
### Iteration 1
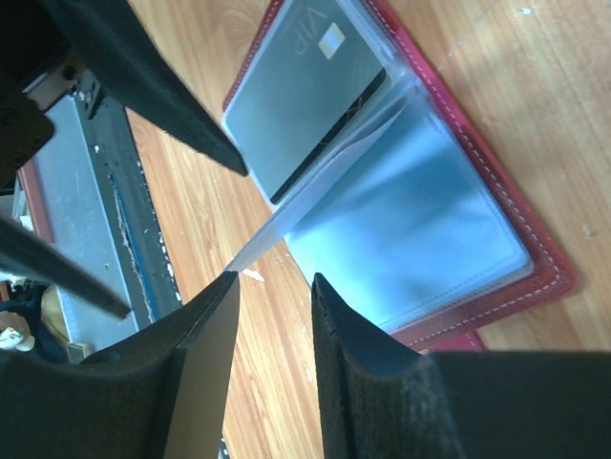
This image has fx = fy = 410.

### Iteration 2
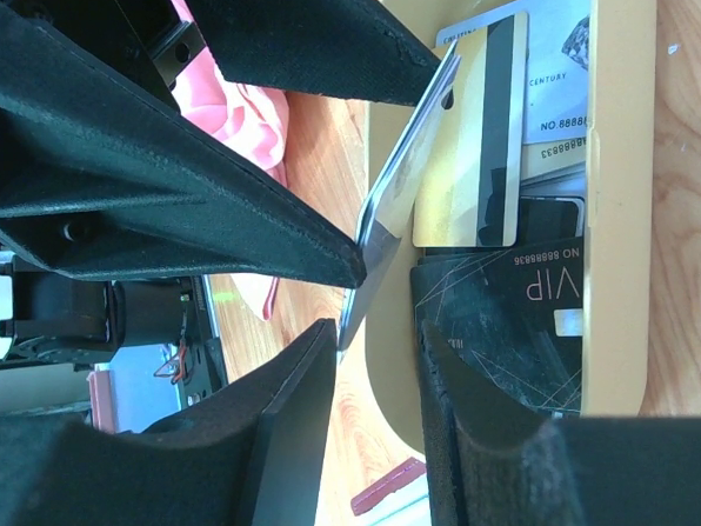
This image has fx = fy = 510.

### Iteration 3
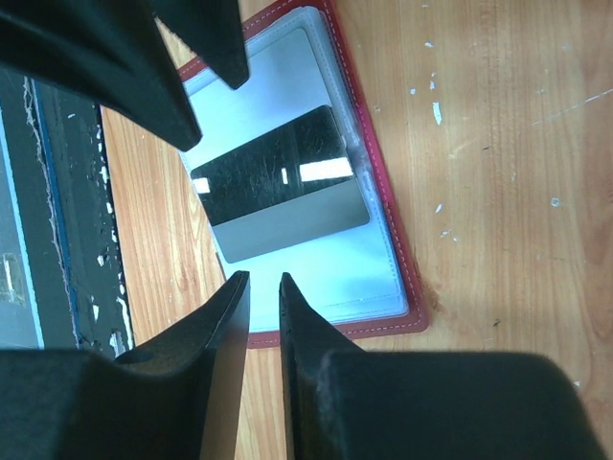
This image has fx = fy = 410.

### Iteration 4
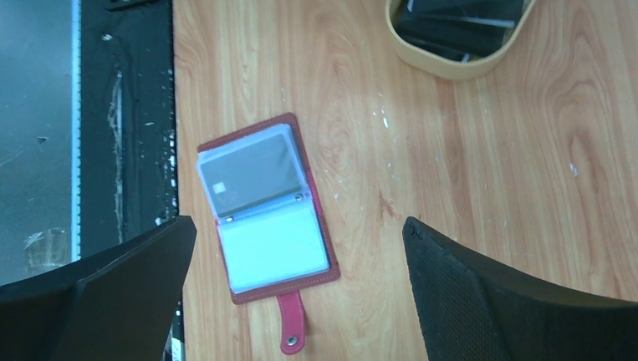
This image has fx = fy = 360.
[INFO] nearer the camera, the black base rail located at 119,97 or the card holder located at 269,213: card holder
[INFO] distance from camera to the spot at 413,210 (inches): 12.2
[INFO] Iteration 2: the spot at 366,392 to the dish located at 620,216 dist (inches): 7.2
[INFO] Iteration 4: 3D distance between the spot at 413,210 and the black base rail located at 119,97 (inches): 13.0
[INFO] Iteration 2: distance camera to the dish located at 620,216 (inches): 5.2
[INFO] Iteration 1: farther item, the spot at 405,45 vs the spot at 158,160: spot at 158,160
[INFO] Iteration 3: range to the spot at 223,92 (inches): 7.7
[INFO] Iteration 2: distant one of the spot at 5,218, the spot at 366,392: spot at 366,392
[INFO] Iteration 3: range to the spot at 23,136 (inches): 12.0
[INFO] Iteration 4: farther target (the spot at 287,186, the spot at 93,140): spot at 93,140
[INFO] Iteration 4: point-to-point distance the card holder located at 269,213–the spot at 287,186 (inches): 1.2
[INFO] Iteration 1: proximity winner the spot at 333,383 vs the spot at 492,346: spot at 333,383
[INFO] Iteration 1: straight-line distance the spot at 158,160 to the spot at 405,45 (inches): 9.1
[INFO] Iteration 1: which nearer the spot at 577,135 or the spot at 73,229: spot at 577,135
